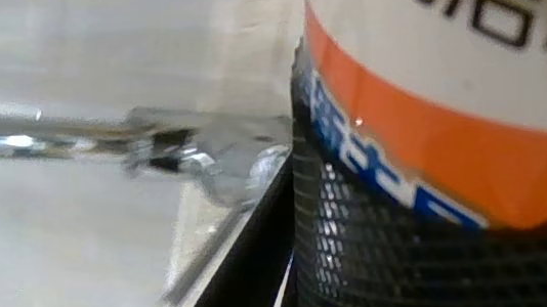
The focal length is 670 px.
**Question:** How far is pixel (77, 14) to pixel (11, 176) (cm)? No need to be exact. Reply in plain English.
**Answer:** The estimated distance from pixel (11, 176) to pixel (77, 14) is 11 cm.

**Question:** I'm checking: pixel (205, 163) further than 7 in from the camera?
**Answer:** yep

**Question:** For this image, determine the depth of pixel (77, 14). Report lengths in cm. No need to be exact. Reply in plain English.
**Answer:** In this image, the depth of pixel (77, 14) is roughly 45 cm.

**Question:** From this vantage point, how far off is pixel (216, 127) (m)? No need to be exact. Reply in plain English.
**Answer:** The camera is separated from pixel (216, 127) by 0.42 m.

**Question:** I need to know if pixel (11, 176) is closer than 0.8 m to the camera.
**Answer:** yep

